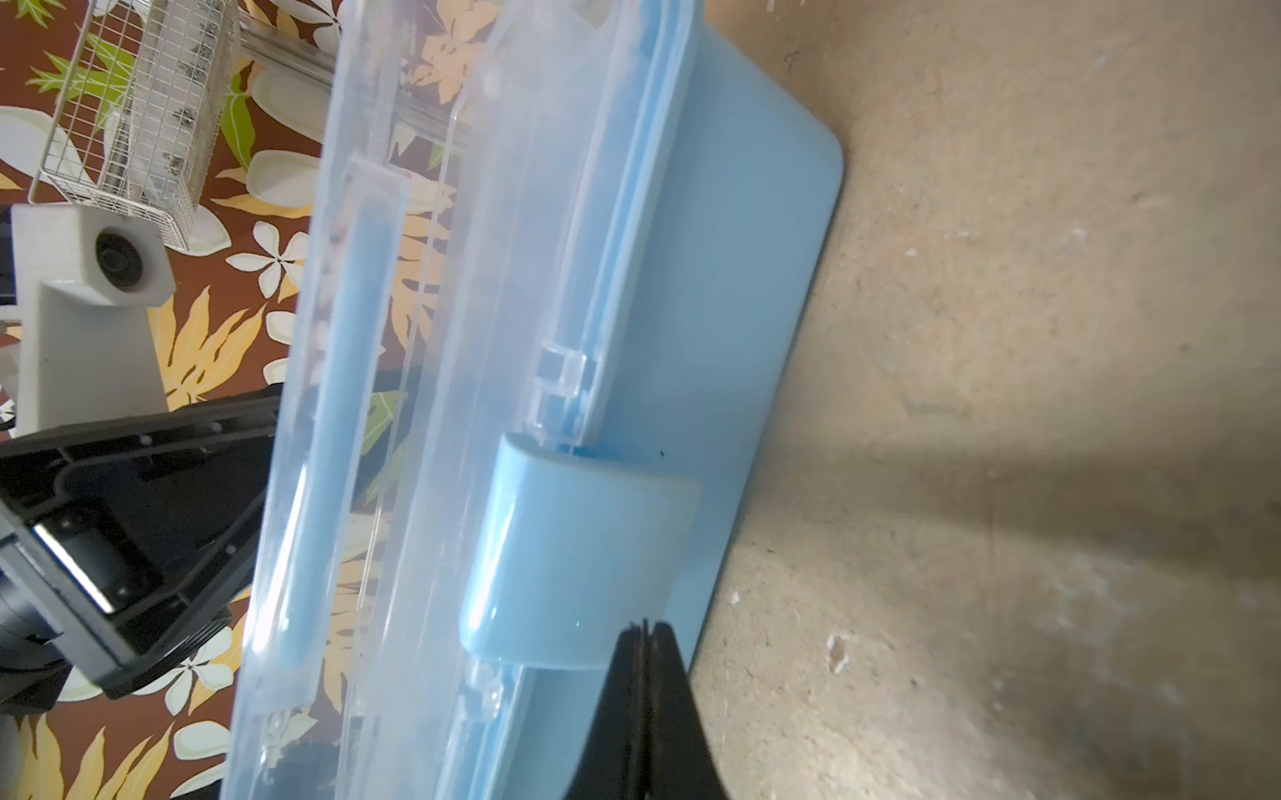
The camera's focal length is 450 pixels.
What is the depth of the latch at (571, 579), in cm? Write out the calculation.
Real span ~ 5.0 cm
Edge pixels: (548, 669), (602, 460)
Span in the image = sqrt((602 - 548)**2 + (669 - 460)**2) = 216 px
Distance = focal length * real span / span in the image = 450 * 5.0 / 216 = 10.4 cm
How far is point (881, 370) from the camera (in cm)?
12.2
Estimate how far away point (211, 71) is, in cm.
47.6
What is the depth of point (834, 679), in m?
0.12
